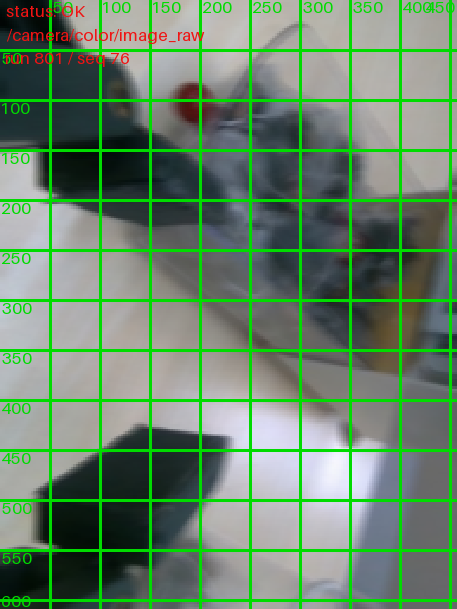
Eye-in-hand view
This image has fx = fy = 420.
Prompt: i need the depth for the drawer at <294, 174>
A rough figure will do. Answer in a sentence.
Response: From where the picture was taken, the drawer at <294, 174> is about 208 mm away.

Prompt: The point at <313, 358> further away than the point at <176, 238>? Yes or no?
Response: yes

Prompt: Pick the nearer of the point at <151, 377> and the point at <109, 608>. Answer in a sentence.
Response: Between the point at <151, 377> and the point at <109, 608>, the one that comes first in depth is the point at <109, 608>.

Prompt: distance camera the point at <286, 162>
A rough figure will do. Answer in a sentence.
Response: Measured from the camera, the point at <286, 162> is 203 mm away.

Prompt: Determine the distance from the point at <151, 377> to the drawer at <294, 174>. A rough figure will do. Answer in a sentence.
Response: A straight line from the point at <151, 377> to the drawer at <294, 174> would be 128 mm long.

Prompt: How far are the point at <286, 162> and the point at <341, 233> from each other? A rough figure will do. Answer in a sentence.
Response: The segment joining the point at <286, 162> and the point at <341, 233> has a length of 50 mm.

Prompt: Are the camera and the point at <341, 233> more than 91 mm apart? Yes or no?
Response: yes

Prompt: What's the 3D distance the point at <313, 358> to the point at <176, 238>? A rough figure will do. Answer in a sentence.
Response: The estimated distance from the point at <176, 238> to the point at <313, 358> is 109 mm.

